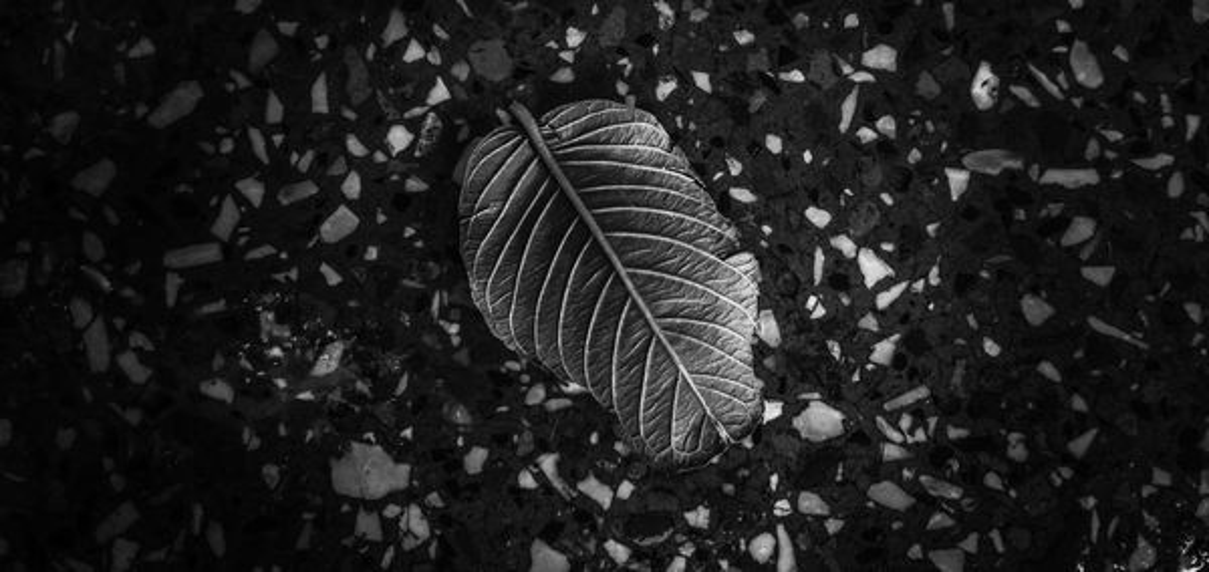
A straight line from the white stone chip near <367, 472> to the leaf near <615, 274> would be 7.5 cm long.
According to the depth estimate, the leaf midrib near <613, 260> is 36.0 cm from the camera.
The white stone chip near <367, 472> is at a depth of 37.3 cm.
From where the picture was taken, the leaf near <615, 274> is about 36.0 cm away.
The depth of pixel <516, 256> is 36.2 cm.
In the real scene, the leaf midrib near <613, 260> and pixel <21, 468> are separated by 14.5 cm, point to point.
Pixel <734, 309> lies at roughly 36.2 cm from the camera.
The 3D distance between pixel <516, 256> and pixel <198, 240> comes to 7.5 cm.
